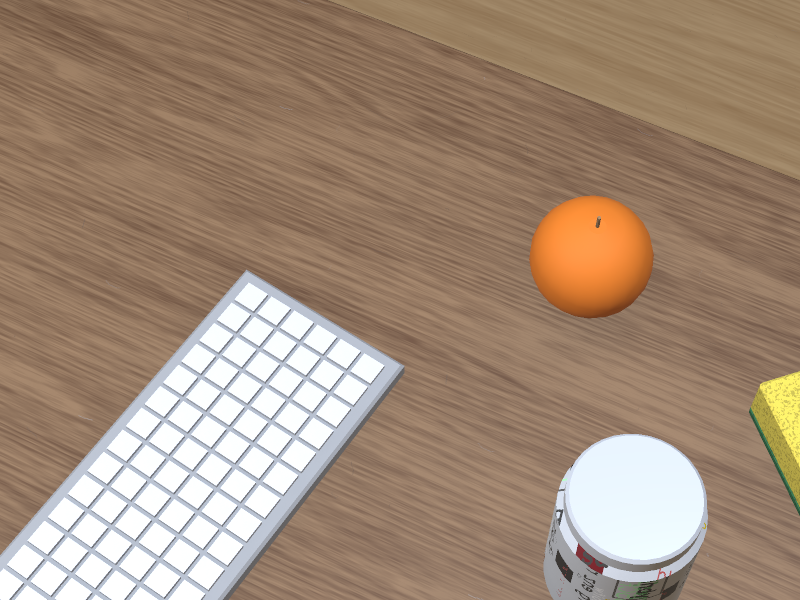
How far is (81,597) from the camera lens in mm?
992

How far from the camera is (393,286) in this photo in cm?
112.3

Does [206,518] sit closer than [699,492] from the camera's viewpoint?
No

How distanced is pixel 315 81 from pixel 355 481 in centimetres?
32.3

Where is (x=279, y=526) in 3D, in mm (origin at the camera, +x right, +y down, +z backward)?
(-75, 141, -1021)

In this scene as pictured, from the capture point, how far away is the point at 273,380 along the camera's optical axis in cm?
106.7

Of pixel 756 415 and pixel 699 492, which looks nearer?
pixel 699 492

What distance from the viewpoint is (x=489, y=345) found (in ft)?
3.611

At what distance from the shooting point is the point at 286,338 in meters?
1.083

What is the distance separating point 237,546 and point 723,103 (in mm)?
1356

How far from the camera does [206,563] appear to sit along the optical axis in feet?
3.292

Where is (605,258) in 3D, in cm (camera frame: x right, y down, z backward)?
(13.2, -2.7, -105.3)

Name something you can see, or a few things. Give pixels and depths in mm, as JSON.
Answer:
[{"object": "keyboard", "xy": [205, 458], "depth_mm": 1042}]

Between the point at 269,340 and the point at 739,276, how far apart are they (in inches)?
12.81

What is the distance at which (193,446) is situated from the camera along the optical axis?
1.043 m

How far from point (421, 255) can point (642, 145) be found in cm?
18.5

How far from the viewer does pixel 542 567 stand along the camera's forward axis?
1.021 meters
